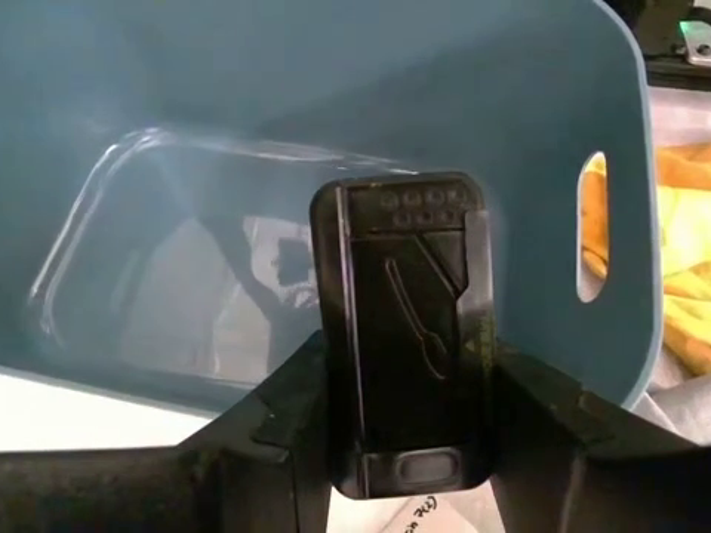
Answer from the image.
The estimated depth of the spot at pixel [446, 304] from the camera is 3.2 inches.
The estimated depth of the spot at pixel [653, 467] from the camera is 1.8 inches.
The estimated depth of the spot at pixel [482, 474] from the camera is 3.2 inches.
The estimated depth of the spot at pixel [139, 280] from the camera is 10.4 inches.
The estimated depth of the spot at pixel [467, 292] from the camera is 3.2 inches.
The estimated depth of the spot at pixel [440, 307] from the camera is 3.2 inches.
